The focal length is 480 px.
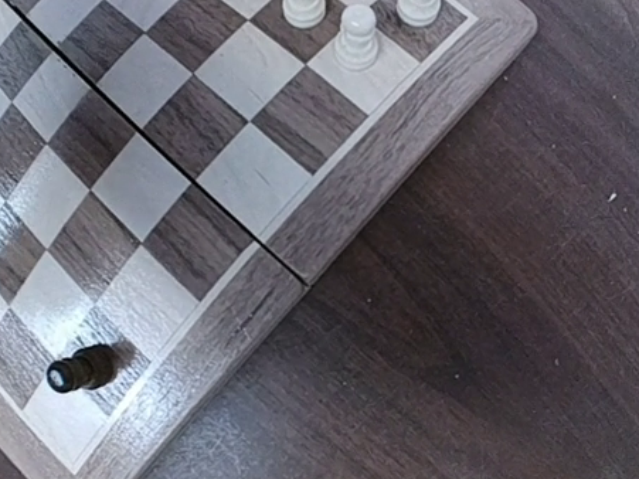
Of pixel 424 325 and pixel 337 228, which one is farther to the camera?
pixel 424 325

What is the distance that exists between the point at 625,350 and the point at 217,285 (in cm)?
17.6

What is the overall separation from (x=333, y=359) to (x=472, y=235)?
75 millimetres

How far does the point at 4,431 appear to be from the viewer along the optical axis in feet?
0.535

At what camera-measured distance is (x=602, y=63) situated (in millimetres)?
192

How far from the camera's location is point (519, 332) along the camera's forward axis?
184 millimetres

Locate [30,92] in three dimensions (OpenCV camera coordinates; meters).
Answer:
(-0.123, -0.063, 0.173)

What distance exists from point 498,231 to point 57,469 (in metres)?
0.207

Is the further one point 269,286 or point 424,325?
point 424,325

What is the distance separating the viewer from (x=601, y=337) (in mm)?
182

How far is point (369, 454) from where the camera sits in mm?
182

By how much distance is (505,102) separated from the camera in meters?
0.192

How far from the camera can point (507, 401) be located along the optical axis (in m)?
0.182

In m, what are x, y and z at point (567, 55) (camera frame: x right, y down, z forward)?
(0.113, -0.088, 0.193)

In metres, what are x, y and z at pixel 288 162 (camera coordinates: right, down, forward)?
(-0.011, -0.027, 0.167)

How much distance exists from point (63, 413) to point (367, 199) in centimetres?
14.3

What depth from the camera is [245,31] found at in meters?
0.172

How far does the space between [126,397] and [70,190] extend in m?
0.081

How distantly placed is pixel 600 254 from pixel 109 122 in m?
0.210

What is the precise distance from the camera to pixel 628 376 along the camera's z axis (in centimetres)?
18.0
